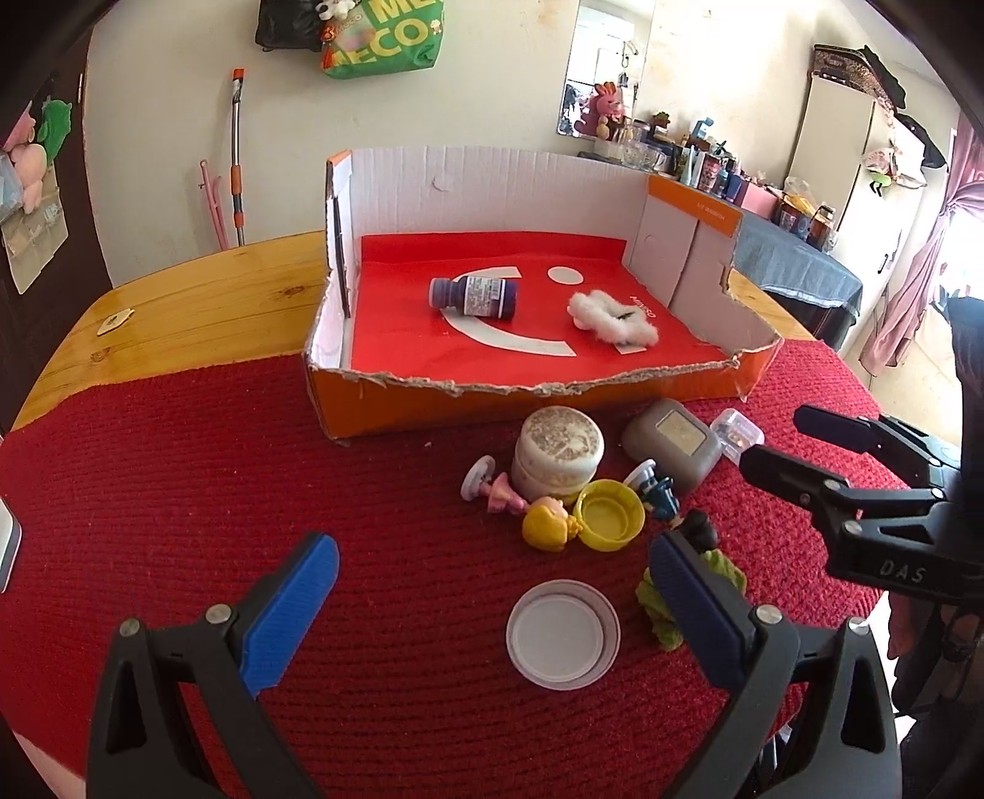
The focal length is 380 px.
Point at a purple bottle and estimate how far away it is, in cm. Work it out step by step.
Position in the image: (490, 298)
Endpoints: (429, 290), (516, 300)
Size in pixels = √((516 - 429)² + (300 - 290)²) = 88 px
True size ≈ 5.8 cm
Depth = focal length × true size / size in pixels = 380 × 5.8 / 88 = 25.0 cm
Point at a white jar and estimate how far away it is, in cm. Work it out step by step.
Position in the image: (561, 445)
Endpoints: (516, 443), (596, 471)
Size in pixels = √((596 - 516)² + (471 - 443)²) = 85 px
True size ≈ 3.4 cm
Depth = focal length × true size / size in pixels = 380 × 3.4 / 85 = 15.2 cm
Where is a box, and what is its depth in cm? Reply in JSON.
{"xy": [459, 198], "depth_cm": 28.1}
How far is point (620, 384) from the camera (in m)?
0.166
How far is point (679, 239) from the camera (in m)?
0.273
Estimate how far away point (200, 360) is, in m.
0.210
